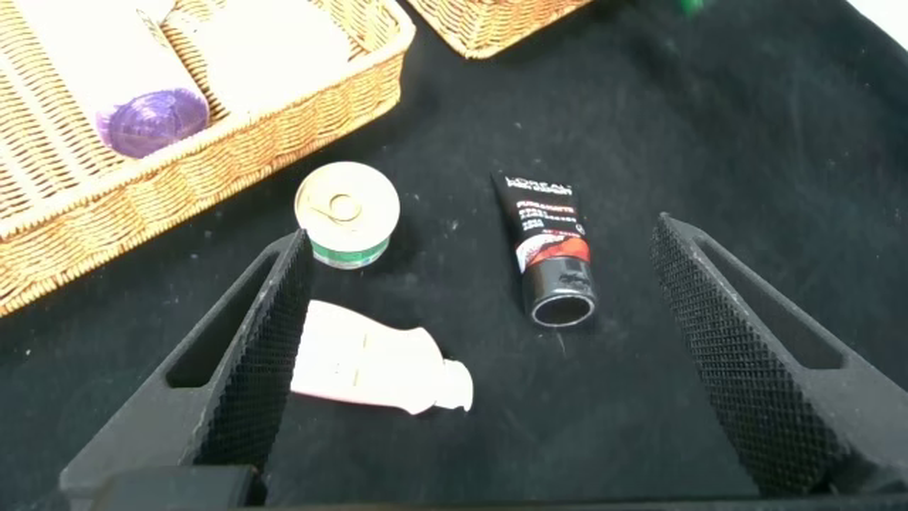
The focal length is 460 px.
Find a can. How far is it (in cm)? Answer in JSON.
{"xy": [348, 200], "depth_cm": 29.5}
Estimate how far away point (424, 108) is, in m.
0.386
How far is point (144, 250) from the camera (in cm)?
29.1
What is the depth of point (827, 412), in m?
0.069
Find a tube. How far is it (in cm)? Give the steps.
Pixel: (536, 203)
Opposite edges: (517, 254), (585, 237)
Size in pixels = sqrt((585 - 517)**2 + (254 - 237)**2) = 70 px
Actual size ~ 4.8 cm
Distance = focal length * actual size / size in pixels = 460 * 4.8 / 70 = 31.5 cm
